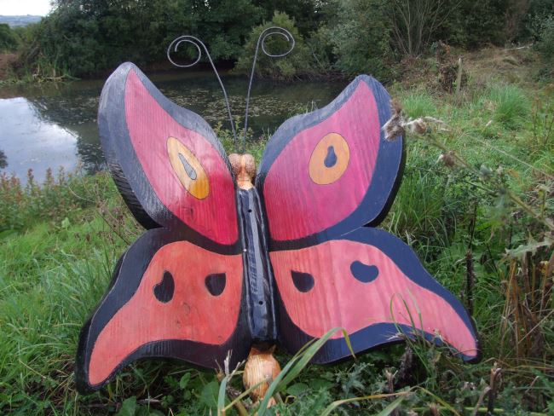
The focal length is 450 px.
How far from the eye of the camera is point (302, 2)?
59.9 ft

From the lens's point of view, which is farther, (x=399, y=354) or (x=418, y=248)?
(x=418, y=248)

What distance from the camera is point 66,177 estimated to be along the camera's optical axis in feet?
17.8

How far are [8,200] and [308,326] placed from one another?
3.70 metres

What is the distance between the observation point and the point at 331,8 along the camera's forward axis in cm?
1673

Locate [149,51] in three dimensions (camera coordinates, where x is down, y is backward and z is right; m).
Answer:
(-6.29, -18.27, -5.13)

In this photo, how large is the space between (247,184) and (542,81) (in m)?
7.26

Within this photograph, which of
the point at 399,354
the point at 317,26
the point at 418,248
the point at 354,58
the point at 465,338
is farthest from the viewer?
the point at 317,26

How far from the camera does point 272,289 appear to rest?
1.19 meters

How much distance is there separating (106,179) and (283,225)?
13.1ft

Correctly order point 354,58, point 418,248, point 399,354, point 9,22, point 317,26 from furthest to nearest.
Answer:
point 9,22 → point 317,26 → point 354,58 → point 418,248 → point 399,354

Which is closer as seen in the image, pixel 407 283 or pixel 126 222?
pixel 407 283

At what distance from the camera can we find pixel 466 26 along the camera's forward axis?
11617 mm

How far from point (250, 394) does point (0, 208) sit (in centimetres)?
349

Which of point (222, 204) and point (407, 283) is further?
point (222, 204)

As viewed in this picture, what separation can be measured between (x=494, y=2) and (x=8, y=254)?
1308 cm

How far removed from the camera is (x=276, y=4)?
18.5 meters

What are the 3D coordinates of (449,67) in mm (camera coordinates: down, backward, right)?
(-2022, -6547, 2489)

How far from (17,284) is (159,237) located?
1500mm

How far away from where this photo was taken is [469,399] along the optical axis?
3.28 ft

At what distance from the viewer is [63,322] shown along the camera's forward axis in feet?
5.02

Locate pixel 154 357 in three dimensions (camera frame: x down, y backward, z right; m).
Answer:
(0.31, -0.93, -0.25)

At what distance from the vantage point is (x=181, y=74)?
16750 mm
